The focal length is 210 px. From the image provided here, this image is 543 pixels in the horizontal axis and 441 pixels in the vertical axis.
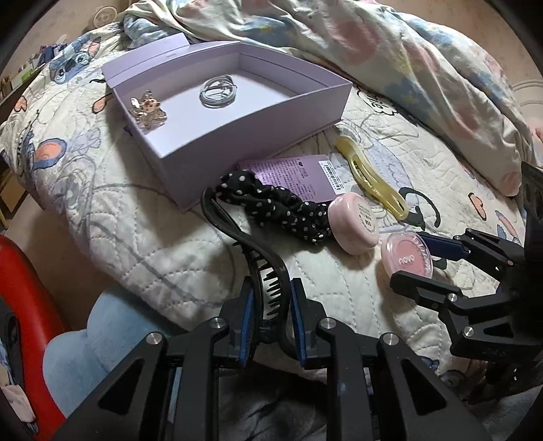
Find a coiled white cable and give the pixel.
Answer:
(217, 92)

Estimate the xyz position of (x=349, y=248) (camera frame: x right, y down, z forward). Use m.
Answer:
(0.059, 0.014, 0.148)

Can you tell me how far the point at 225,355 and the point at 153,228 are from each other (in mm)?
114

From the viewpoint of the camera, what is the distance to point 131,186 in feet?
0.497

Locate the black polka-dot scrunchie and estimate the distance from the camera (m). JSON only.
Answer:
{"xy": [275, 204], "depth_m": 0.129}

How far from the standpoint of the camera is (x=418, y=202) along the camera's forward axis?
0.676 ft

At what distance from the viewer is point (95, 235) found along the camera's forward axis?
0.130m

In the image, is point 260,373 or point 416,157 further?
point 416,157

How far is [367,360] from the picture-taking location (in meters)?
0.063

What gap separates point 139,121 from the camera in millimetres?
193

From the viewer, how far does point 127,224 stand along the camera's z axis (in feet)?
0.451

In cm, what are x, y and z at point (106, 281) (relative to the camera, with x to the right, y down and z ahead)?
(-16.5, 5.1, 15.6)

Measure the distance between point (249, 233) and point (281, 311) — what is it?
6.5 cm

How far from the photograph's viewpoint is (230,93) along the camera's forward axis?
22.3 centimetres

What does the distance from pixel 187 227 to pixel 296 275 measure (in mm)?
87

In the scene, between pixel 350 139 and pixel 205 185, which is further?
pixel 350 139

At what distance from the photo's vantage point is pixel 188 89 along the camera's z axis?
0.247m

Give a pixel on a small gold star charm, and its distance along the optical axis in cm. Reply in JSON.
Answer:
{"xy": [148, 109], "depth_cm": 18.4}

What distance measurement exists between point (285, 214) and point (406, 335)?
0.457ft

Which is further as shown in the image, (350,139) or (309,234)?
(350,139)

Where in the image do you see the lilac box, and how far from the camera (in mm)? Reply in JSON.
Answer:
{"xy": [258, 136], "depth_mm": 156}
